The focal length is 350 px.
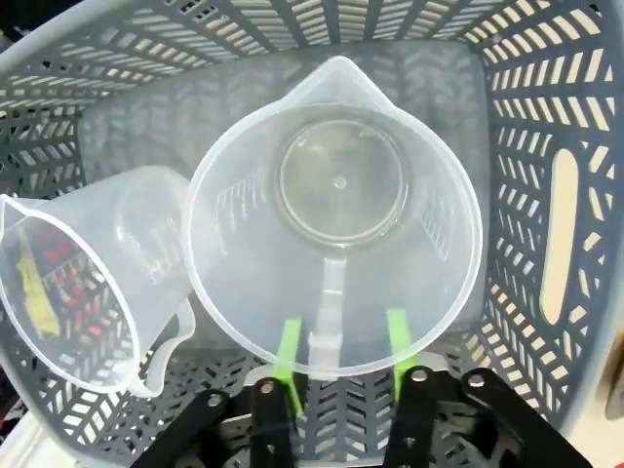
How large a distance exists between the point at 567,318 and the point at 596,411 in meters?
0.310

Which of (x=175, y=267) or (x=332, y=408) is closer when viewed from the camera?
(x=175, y=267)

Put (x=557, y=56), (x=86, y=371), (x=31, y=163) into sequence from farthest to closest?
(x=31, y=163)
(x=86, y=371)
(x=557, y=56)

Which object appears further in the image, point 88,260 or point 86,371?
point 88,260

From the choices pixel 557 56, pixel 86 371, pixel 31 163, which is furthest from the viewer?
pixel 31 163

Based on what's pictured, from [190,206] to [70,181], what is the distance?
170mm

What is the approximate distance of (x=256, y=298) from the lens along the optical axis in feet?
0.459

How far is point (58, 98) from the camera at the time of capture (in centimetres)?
15.5

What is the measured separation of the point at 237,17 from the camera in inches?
4.52

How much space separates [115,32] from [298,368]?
136 mm

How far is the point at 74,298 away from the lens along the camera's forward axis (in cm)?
16.9

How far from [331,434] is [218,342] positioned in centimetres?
12.3

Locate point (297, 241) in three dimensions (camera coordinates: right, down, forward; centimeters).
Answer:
(-1.0, 0.1, 20.6)

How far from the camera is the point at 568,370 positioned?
0.122m

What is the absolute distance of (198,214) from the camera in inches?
4.55

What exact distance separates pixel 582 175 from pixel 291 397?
5.29 inches

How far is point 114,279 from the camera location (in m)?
0.117

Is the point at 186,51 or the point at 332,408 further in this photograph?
the point at 332,408

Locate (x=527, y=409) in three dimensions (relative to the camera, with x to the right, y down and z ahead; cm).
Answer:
(6.0, 4.8, 7.9)

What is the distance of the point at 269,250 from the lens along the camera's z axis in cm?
17.3

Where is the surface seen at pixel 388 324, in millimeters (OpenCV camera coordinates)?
(30, 34, 136)

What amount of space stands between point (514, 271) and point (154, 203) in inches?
7.89

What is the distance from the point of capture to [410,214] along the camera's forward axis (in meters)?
0.189
